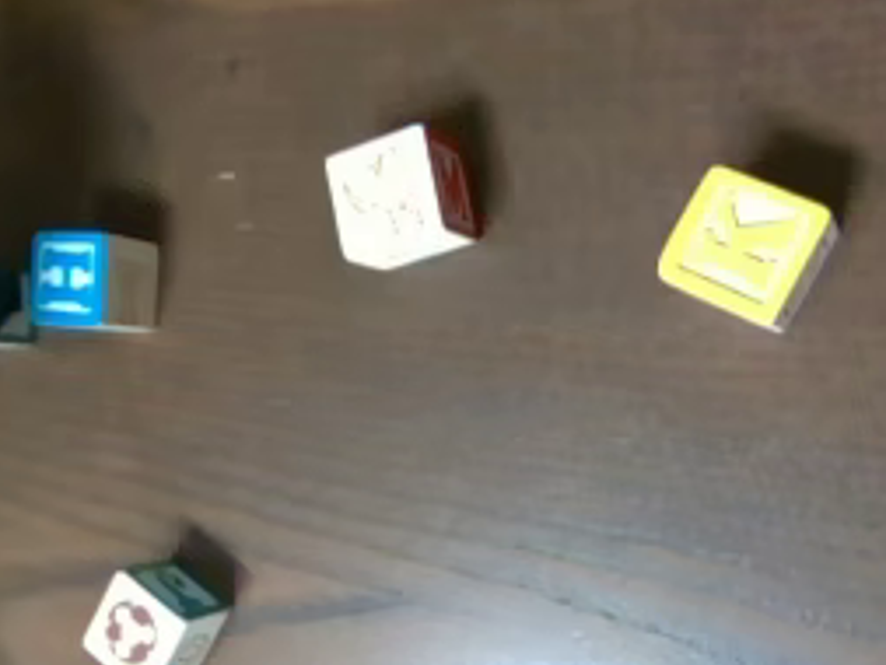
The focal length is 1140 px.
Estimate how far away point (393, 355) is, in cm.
34.5
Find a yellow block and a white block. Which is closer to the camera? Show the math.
Yellow block: at (754, 239), depth: about 26.5 cm
White block: at (404, 204), depth: about 30.8 cm
Comparison: 26.5 < 30.8
Closer: yellow block
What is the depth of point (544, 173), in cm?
31.8
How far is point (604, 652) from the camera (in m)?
0.319
